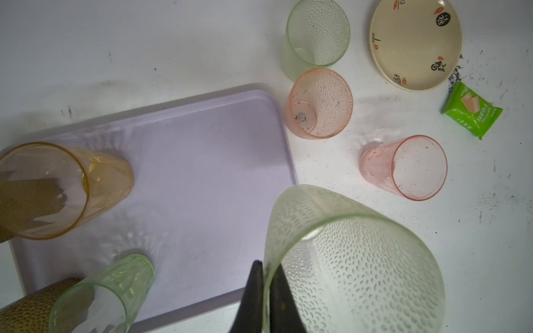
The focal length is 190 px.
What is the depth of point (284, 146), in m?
0.281
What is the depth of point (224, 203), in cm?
27.3
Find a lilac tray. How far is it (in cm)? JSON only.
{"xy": [206, 153], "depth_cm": 27.0}
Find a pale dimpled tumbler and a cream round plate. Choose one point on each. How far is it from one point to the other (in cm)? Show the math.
Pale dimpled tumbler: at (386, 163), depth: about 22.8 cm
Cream round plate: at (415, 28), depth: about 29.8 cm
Offset in the image plane: about 22.2 cm
Depth offset = 29.8 - 22.8 = 7.0 cm
Total distance = sqrt(offset in the image plane^2 + depth offset^2) = sqrt(22.2^2 + 7.0^2) = 23.3 cm
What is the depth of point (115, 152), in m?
0.259
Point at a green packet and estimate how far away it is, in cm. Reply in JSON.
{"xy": [467, 108], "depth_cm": 29.3}
